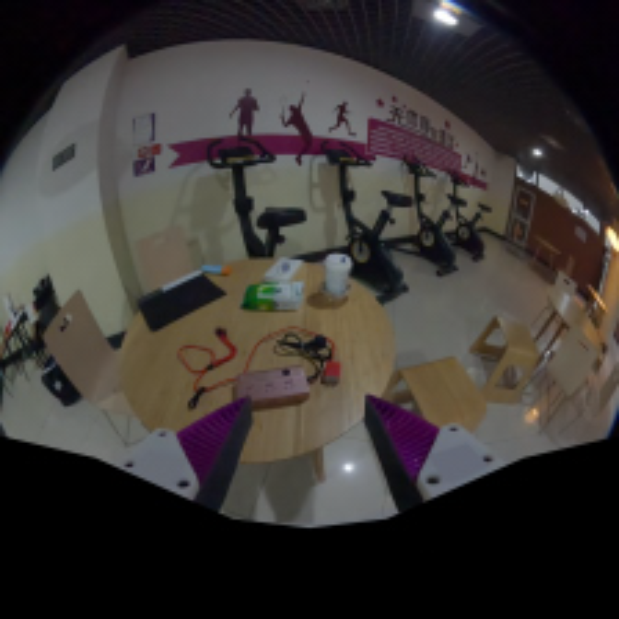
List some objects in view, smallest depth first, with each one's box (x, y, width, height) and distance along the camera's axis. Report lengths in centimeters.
- small red box: [321, 362, 19, 22]; 56.8 cm
- black cable: [274, 332, 58, 52]; 63.2 cm
- white cup: [323, 254, 28, 44]; 75.3 cm
- green tissue pack: [240, 282, 64, 30]; 78.4 cm
- black laptop: [138, 271, 89, 61]; 85.4 cm
- wooden chair: [381, 356, 105, 75]; 90.7 cm
- wooden chair: [138, 227, 58, 66]; 141.9 cm
- black exercise bike: [207, 135, 100, 122]; 145.5 cm
- black exercise bike: [321, 141, 91, 163]; 227.4 cm
- black exercise bike: [390, 158, 69, 118]; 296.6 cm
- black exercise bike: [448, 171, 44, 92]; 358.8 cm

